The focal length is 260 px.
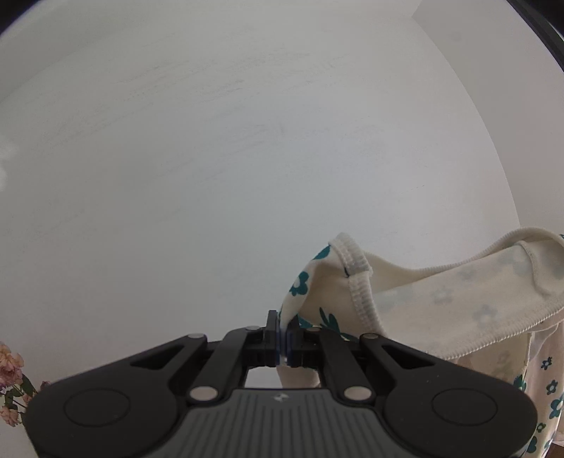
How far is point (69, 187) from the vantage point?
627 millimetres

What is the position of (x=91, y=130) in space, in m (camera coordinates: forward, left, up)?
(0.648, 0.654, 0.428)

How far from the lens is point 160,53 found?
2.276ft

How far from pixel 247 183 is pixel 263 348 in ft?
2.14

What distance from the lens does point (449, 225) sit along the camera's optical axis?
78.6 cm

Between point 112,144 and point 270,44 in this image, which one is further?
point 270,44

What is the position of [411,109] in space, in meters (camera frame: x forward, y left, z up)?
(0.803, -0.496, 0.562)

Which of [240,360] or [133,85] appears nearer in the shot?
[240,360]

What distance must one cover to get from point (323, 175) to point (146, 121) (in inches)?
23.17

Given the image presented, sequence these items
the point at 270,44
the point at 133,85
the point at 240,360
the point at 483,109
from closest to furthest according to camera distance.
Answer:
the point at 240,360 < the point at 133,85 < the point at 270,44 < the point at 483,109

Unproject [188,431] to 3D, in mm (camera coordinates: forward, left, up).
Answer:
(43, 19, -37)

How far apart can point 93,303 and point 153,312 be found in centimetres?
20.8

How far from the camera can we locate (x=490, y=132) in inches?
34.06

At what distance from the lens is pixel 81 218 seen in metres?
0.63

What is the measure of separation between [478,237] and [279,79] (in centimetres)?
92.6

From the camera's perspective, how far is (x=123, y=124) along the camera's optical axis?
666mm

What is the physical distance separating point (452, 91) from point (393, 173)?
2.186ft

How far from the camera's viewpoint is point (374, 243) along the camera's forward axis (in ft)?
2.43

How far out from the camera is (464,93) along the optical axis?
33.92 inches

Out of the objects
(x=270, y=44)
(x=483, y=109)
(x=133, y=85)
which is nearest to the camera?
(x=133, y=85)

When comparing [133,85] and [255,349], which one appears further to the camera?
[133,85]

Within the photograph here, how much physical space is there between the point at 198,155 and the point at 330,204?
40.6 cm

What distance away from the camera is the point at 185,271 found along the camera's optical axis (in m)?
0.67
